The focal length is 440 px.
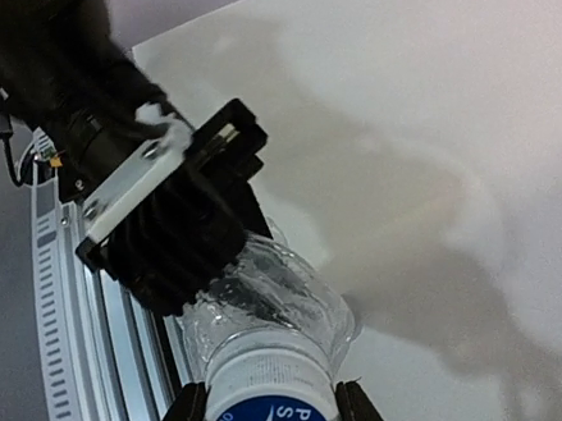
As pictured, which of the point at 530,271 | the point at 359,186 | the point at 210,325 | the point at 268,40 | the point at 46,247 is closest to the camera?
the point at 210,325

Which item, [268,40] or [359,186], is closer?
[359,186]

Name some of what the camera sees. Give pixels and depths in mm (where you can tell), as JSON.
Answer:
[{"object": "clear bottle", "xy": [283, 302]}, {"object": "bottle cap", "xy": [270, 417], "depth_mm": 77}]

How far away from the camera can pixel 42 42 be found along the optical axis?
0.414ft

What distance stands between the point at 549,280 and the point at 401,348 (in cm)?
14.2

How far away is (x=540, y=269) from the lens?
1.085 ft

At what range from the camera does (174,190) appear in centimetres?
10.6

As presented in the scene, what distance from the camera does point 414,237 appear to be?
1.224 ft

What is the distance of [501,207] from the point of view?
0.37 m

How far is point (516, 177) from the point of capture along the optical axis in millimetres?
378

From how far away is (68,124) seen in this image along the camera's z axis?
177 mm

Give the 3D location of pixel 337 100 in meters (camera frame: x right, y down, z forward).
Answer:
(0.063, -0.121, 0.469)

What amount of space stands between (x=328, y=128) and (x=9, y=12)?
37.2 centimetres

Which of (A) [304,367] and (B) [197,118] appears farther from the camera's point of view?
(B) [197,118]

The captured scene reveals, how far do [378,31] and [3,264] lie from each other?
1.813 feet

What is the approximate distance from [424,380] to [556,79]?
365 mm

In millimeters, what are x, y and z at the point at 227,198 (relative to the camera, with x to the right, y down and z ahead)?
(-22, -5, 179)

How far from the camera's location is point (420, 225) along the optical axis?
377mm
